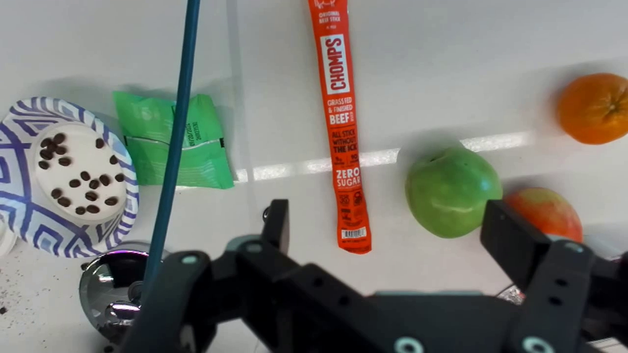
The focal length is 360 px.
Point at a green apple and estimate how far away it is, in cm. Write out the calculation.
Location: (452, 182)
Edges: (410, 210), (496, 174)
Apparent size = sqrt((496 - 410)**2 + (210 - 174)**2) = 93 px
Physical size ~ 6.9 cm
Distance = focal length * physical size / apparent size = 360 * 6.9 / 93 = 26.7 cm
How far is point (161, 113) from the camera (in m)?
0.310
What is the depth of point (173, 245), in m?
0.370
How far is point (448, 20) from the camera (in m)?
0.285
